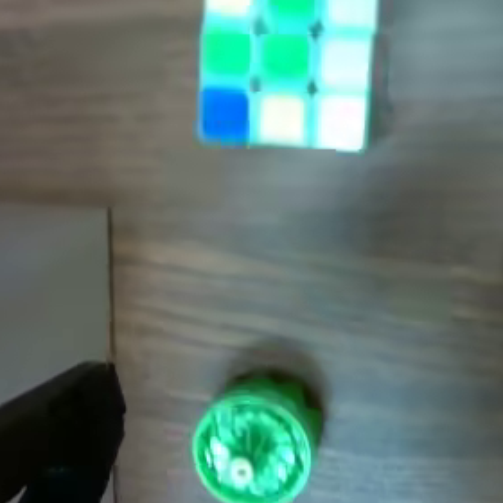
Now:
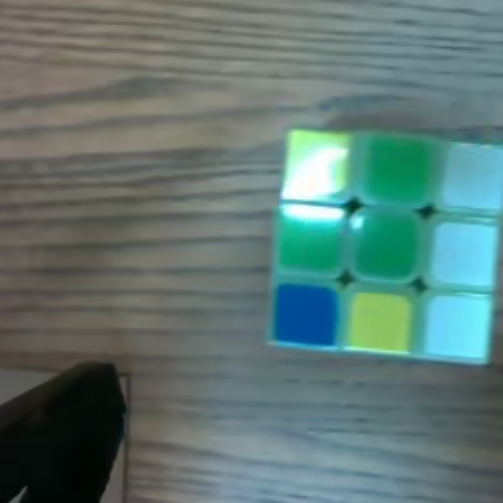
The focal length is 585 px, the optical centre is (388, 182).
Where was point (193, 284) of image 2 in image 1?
[158, 128]
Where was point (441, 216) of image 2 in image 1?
[327, 33]
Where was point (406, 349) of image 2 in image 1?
[303, 141]
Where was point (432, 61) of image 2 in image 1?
out of view
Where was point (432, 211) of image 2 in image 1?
[320, 29]
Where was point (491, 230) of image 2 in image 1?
[366, 45]
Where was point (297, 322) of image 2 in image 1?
[219, 119]
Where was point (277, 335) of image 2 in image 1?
[204, 128]
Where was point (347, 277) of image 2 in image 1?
[257, 84]
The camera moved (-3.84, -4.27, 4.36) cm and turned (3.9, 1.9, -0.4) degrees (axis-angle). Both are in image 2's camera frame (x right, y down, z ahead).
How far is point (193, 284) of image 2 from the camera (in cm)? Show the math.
In image 1: (158, 128)
Lens distortion: small
Without the rotation = (158, 128) rotated by (-3.9, -1.9, 0.4) degrees = (137, 166)
Disparity in y = 166 − 284 = -118 px
Pixels from centre = 166 − 182 = -16 px
Depth = (focal length × move down − pixels from centre × move ahead) ÷ disparity = (585 × (-4.27) − (-16) × 4.36) ÷ (-118) = (-2497.95 − (-69.76)) ÷ (-118) = -2428.19 ÷ (-118) = 20.6 cm
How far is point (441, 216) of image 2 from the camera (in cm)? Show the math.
In image 1: (327, 33)
Lens distortion: small
Without the rotation = (327, 33) rotated by (-3.9, -1.9, 0.4) degrees = (309, 74)
Disparity in y = 74 − 216 = -142 px
Pixels from centre = 74 − 182 = -108 px
Depth = (focal length × move down − pixels from centre × move ahead) ÷ disparity = (585 × (-4.27) − (-108) × 4.36) ÷ (-142) = (-2497.95 − (-470.88)) ÷ (-142) = -2027.07 ÷ (-142) = 14.3 cm
